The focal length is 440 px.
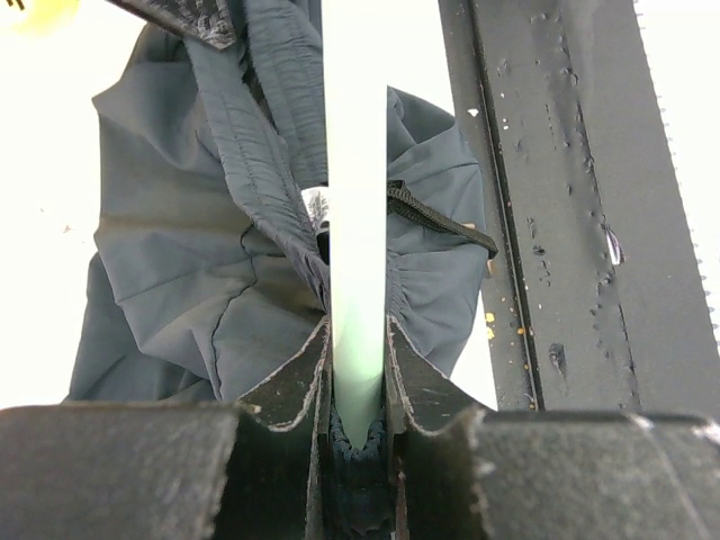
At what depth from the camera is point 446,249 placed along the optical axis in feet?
0.92

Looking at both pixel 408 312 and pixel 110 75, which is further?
pixel 110 75

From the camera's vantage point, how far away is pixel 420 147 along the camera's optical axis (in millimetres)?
277

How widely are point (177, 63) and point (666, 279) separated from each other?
1.181 ft

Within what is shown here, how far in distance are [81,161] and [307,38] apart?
21.6 cm

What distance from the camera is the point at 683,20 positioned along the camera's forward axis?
316mm

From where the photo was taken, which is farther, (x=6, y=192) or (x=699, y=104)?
(x=6, y=192)

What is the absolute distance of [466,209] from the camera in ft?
0.94

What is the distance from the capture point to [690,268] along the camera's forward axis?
0.950ft

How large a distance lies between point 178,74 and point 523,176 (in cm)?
25.0

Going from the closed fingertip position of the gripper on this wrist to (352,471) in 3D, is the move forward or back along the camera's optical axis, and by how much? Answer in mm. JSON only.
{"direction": "back", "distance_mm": 44}

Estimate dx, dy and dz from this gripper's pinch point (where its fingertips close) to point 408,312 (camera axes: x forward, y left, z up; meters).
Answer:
(0.116, -0.027, -0.006)

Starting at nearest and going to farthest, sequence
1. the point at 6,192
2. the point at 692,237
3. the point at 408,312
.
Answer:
1. the point at 408,312
2. the point at 692,237
3. the point at 6,192

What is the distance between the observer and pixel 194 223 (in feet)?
0.95

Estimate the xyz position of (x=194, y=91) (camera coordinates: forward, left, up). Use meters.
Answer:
(0.293, 0.115, 0.121)

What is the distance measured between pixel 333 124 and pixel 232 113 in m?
0.21

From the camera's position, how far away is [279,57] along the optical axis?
28.5 centimetres

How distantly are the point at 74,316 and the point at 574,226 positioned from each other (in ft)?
1.24

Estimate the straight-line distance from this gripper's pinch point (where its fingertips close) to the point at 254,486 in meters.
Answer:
0.11

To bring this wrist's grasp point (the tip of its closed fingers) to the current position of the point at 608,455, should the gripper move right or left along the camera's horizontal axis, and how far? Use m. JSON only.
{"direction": "right", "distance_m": 0.019}

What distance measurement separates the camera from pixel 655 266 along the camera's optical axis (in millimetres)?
292

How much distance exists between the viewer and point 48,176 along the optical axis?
35.8 centimetres

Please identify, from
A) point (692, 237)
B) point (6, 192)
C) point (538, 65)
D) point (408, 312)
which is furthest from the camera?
point (6, 192)

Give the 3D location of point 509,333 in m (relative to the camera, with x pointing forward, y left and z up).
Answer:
(0.306, -0.099, -0.043)

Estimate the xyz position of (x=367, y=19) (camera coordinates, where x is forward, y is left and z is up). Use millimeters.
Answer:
(85, 0, 49)

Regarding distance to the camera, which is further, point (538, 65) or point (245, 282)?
point (538, 65)

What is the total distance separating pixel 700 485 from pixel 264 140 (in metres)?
0.28
